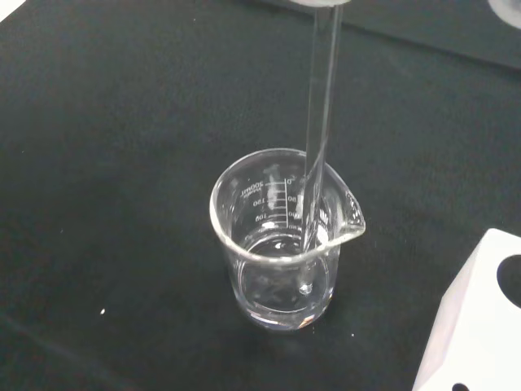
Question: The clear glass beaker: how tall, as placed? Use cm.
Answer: about 9.6 centimeters

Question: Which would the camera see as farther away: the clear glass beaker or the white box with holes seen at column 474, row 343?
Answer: the clear glass beaker

